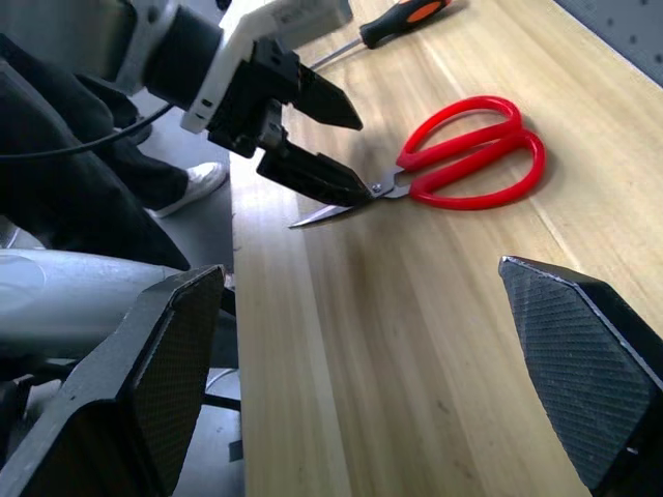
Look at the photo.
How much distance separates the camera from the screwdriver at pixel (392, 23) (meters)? around 0.365 meters
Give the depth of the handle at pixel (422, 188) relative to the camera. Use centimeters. around 25.6 centimeters
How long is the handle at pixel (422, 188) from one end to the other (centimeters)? around 7.0 centimeters
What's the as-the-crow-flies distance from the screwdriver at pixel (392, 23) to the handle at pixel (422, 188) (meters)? around 0.198 meters
